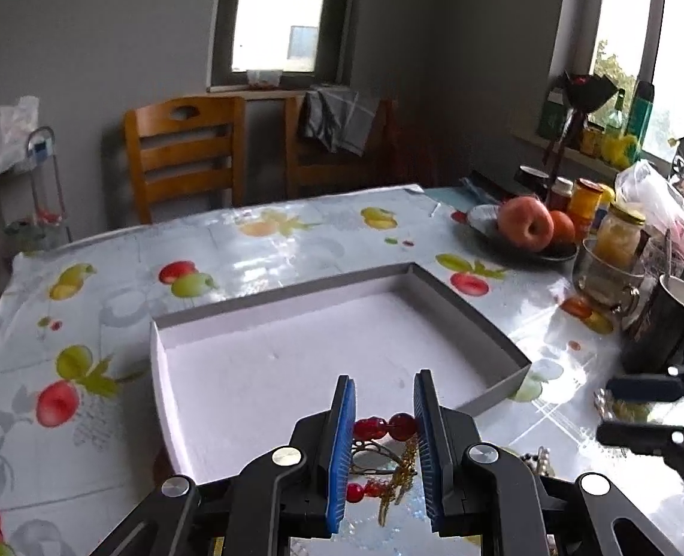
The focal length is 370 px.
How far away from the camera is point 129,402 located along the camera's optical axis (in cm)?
27.0

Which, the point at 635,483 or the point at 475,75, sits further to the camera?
the point at 475,75

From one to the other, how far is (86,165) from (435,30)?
1.441m

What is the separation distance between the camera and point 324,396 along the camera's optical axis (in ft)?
0.978

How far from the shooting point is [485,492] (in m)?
0.065

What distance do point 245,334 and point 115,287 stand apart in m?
0.205

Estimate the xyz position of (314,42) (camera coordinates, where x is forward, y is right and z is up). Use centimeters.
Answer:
(126.7, -13.6, 94.3)

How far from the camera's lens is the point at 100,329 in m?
0.340

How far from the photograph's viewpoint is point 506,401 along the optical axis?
0.990 ft

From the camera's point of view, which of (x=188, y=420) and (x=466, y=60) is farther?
(x=466, y=60)

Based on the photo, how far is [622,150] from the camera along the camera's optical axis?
2.474 feet

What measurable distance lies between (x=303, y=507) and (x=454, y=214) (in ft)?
2.206

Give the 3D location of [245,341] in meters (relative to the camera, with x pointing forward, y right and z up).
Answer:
(0.346, -0.094, -0.060)

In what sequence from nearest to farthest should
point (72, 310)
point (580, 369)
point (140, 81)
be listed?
1. point (580, 369)
2. point (72, 310)
3. point (140, 81)

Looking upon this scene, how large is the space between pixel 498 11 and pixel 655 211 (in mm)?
1024

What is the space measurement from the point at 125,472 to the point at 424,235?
0.519m

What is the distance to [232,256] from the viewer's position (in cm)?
48.5

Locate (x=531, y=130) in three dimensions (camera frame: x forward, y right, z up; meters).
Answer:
(1.005, 0.593, 0.486)

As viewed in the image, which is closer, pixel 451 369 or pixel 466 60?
pixel 451 369

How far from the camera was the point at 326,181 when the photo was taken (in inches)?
50.64

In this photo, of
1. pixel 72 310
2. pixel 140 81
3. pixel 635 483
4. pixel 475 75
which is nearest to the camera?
pixel 635 483

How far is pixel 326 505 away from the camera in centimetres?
6.5

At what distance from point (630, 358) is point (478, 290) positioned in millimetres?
217
